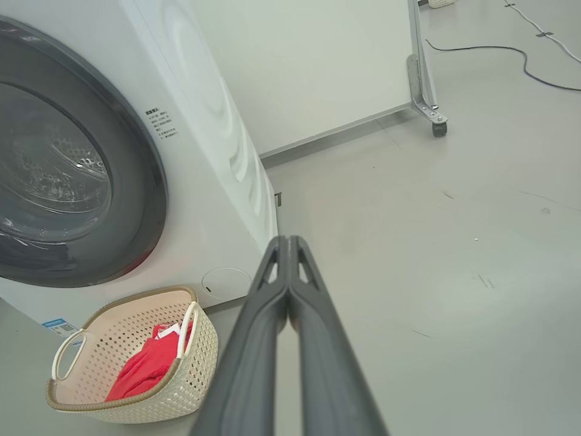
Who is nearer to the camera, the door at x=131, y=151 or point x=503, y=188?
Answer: door at x=131, y=151
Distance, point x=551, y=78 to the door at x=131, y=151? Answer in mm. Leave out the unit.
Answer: 1268
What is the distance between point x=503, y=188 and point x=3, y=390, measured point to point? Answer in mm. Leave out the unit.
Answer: 1420
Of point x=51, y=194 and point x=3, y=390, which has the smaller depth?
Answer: point x=51, y=194
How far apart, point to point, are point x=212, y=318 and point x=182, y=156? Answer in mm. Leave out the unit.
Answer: 395
